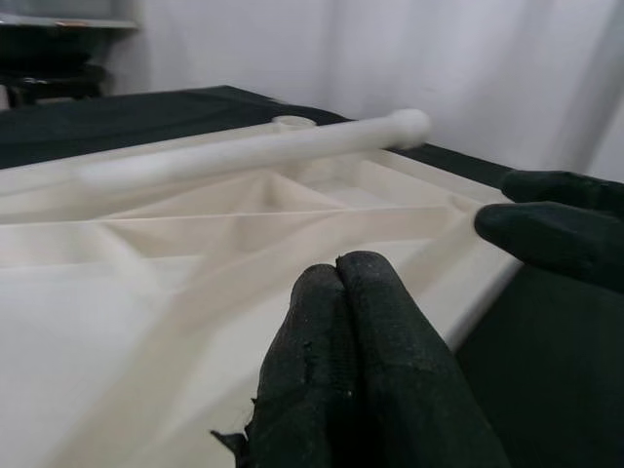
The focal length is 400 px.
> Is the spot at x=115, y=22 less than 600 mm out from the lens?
no
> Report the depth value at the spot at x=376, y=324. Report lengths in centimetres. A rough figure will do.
About 7 cm from the camera.
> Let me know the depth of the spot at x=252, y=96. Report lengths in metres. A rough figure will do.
I'd estimate 0.81 m.
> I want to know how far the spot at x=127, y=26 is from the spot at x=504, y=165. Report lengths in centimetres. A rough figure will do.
Around 86 cm.
